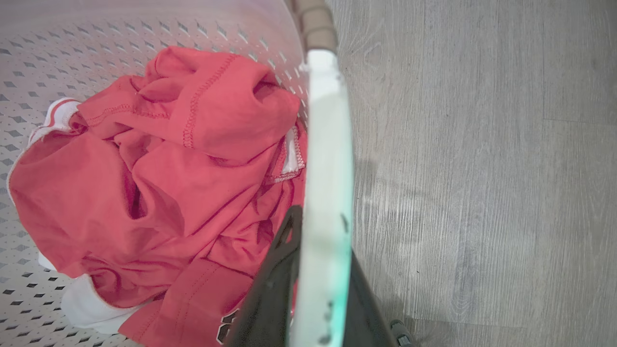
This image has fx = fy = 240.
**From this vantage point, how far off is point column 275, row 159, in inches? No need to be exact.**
About 6 in.

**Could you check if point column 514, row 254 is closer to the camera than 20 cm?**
No.

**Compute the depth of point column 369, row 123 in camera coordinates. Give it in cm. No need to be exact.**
Its depth is about 36 cm.

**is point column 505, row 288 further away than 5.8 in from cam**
Yes.

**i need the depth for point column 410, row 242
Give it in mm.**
Roughly 348 mm.

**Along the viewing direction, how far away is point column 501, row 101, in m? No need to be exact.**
About 0.34 m from the camera.

